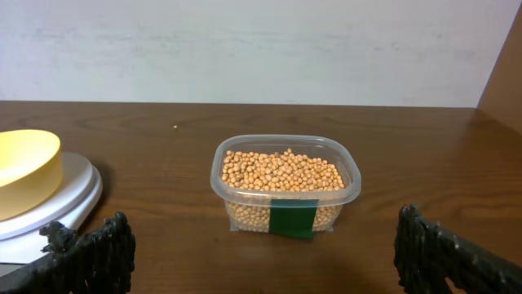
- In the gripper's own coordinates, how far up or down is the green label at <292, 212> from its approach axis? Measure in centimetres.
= down: 9.8
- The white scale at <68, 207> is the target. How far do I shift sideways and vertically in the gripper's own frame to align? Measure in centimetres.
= left: 20.4, down: 10.5
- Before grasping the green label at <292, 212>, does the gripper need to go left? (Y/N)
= N.
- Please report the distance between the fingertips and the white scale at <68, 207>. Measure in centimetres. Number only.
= 27.6
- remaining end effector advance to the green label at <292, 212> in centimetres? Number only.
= 13.9
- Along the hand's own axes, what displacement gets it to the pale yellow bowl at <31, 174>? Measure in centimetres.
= left: 21.7, down: 5.7, forward: 14.2
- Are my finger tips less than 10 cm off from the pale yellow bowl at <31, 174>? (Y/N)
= N.
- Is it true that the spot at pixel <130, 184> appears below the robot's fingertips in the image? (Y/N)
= N.
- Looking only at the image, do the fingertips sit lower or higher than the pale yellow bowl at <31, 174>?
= Lower.
